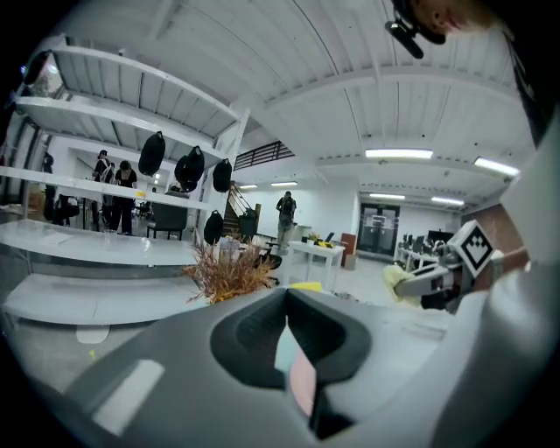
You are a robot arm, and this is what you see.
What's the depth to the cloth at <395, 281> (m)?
0.18 metres
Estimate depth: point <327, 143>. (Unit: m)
2.60 metres
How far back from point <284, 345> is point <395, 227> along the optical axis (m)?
4.36 metres
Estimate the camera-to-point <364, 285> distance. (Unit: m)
2.34 metres
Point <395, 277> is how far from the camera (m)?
0.18 metres
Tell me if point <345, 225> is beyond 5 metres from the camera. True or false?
false
